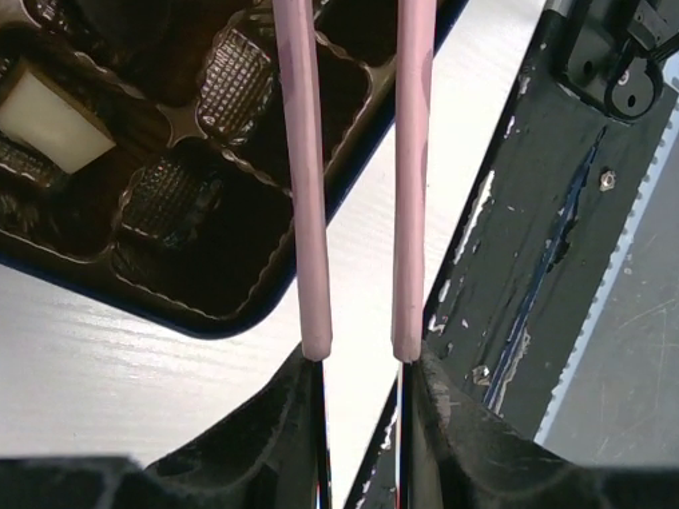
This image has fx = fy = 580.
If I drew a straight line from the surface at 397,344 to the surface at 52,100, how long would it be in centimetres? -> 11.0cm
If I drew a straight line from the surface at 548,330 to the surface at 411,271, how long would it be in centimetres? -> 23.7cm
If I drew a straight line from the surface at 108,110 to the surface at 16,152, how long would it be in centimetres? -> 2.7cm
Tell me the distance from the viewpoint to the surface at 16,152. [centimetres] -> 16.1cm
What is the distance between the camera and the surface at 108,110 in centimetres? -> 16.5cm
